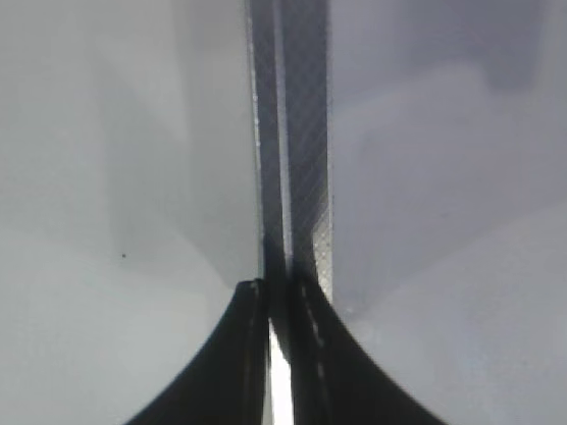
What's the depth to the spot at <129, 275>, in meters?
0.130 meters
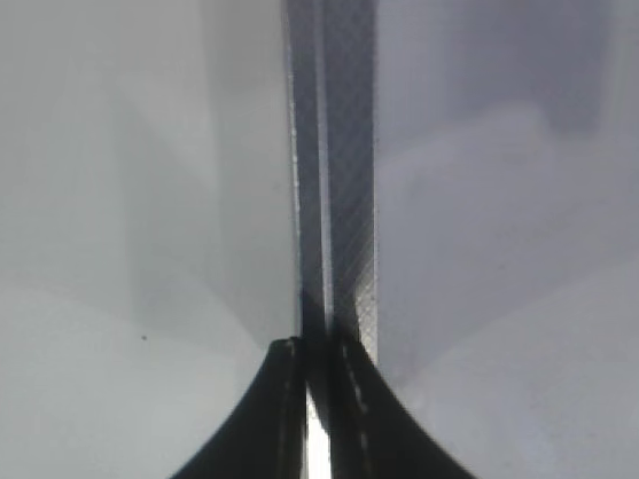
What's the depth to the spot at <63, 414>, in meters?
0.135 meters
